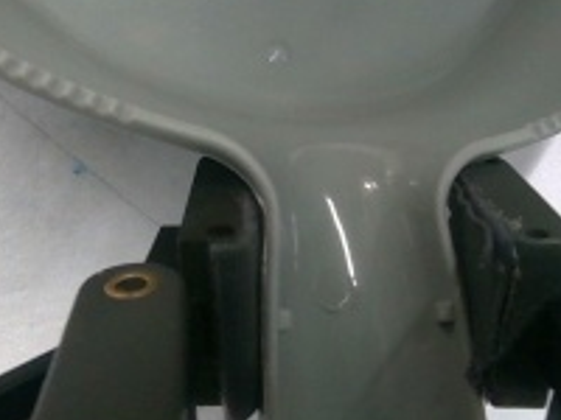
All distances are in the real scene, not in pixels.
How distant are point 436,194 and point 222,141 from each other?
0.034m

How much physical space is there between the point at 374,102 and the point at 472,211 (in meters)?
0.047

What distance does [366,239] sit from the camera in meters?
0.091

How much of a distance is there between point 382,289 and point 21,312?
71 mm

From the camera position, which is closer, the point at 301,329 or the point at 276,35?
the point at 301,329

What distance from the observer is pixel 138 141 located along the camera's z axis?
0.419 ft

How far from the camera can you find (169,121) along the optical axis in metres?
0.091

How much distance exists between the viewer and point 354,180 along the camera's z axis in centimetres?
9.6

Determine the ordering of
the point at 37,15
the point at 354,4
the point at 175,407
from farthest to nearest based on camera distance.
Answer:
1. the point at 354,4
2. the point at 37,15
3. the point at 175,407

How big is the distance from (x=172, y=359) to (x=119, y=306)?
0.012 metres

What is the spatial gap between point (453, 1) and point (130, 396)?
117 mm

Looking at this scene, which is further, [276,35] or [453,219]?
[276,35]

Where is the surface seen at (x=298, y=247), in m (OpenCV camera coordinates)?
(0.003, 0.006, 0.090)

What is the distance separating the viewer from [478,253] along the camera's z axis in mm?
85

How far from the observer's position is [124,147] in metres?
0.127

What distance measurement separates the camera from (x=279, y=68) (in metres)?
0.127

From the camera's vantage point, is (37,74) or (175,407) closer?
(175,407)

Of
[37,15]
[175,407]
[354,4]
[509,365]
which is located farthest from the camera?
[354,4]

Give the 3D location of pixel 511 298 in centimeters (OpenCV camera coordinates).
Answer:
(3.0, 1.2, 7.7)

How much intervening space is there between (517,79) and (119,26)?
0.078 metres

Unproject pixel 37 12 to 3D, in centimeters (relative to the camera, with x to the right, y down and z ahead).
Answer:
(-4.3, -3.5, 11.2)

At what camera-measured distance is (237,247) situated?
3.10 inches

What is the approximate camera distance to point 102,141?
12.7cm
